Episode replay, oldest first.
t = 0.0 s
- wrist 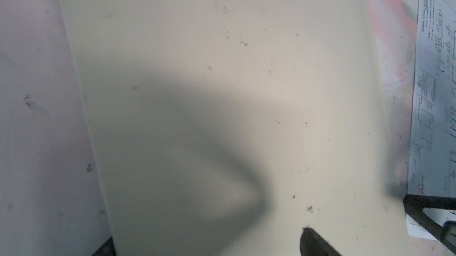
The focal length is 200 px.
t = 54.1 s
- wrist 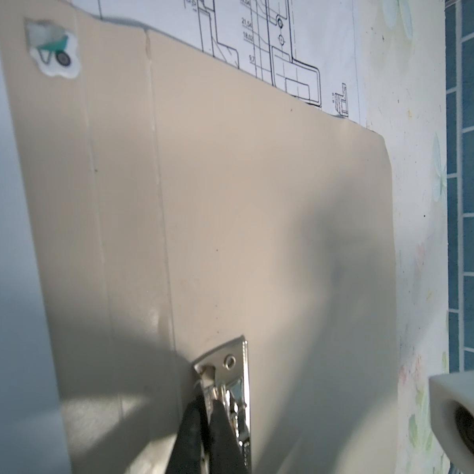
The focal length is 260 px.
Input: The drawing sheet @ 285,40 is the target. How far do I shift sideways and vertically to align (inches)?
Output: Right 1.7 inches, up 4.7 inches
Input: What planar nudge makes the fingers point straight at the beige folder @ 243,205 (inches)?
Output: Right 0.7 inches, up 2.2 inches
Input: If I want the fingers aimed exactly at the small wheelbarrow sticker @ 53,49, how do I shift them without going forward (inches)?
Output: Left 1.5 inches, up 4.0 inches
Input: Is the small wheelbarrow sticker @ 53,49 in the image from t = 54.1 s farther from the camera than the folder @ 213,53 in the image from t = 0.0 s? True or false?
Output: False
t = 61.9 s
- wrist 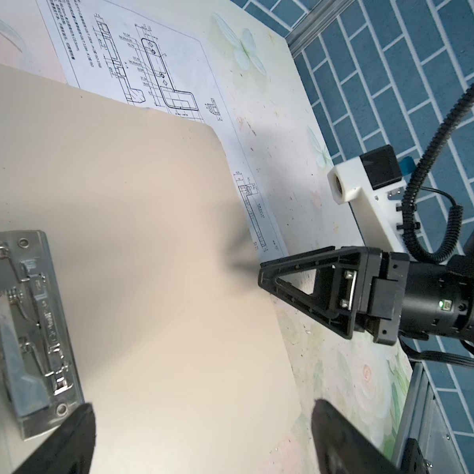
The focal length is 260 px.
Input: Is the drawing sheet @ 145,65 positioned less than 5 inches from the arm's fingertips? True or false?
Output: False
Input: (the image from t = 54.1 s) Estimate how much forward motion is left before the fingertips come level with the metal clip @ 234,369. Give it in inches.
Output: 0.8 inches
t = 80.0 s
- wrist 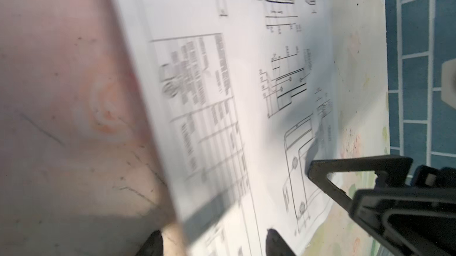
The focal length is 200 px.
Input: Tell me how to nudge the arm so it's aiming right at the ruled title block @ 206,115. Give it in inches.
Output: Left 0.1 inches, up 1.7 inches
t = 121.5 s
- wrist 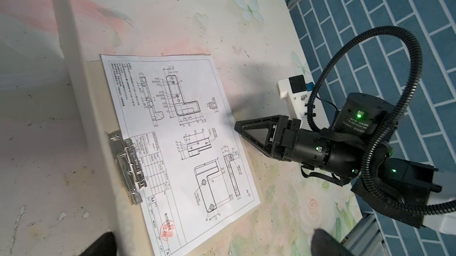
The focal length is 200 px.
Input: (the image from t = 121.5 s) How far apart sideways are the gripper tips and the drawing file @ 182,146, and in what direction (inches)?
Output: Left 1.9 inches
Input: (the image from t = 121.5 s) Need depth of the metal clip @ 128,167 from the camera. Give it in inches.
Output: 10.8 inches
